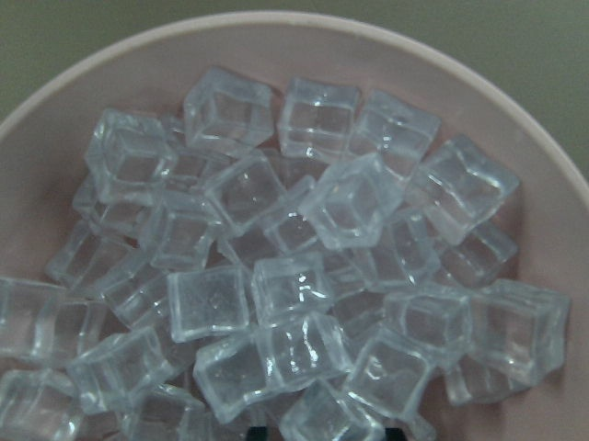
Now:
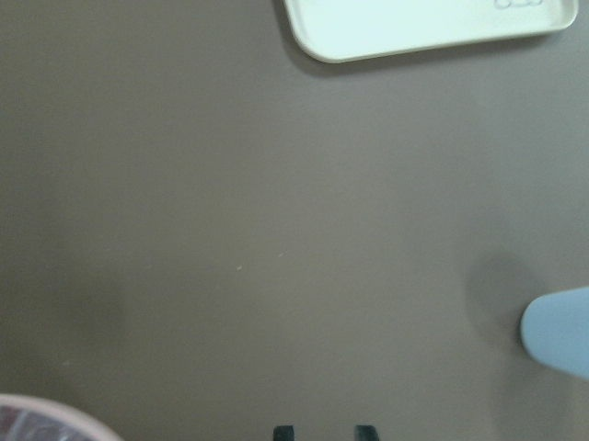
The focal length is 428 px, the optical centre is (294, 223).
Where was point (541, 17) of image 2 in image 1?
out of view
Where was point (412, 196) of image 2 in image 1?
out of view
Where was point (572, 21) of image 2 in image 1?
out of view
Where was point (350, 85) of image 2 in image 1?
out of view
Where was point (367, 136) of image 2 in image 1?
out of view
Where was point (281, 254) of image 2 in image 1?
out of view
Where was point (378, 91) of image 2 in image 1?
out of view
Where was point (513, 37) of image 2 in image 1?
out of view
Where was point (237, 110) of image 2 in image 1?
out of view
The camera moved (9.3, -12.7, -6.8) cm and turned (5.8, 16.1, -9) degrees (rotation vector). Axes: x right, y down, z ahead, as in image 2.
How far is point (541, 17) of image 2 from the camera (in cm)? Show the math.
Same point in image 1: out of view, so can't triangulate
Depth by eye: about 43.5 cm
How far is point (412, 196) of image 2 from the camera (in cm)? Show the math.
Same point in image 1: out of view, so can't triangulate
Depth by eye: about 36.5 cm
